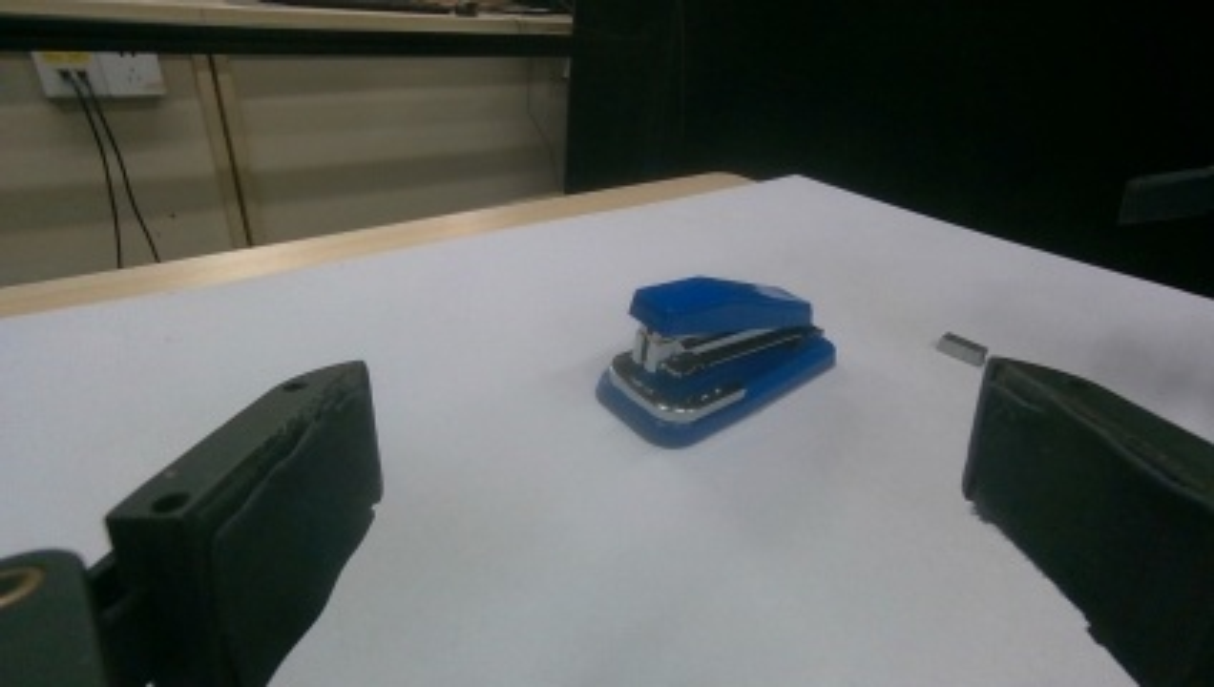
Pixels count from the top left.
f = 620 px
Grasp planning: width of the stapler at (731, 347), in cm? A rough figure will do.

roughly 7 cm

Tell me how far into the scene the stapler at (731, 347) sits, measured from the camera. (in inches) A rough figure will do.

Roughly 12 in from the viewpoint.

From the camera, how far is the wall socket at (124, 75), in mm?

The wall socket at (124, 75) sits about 1110 mm away.

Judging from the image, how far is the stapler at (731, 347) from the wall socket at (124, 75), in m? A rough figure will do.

Around 1.33 m.

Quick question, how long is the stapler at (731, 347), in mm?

Estimated 106 mm.

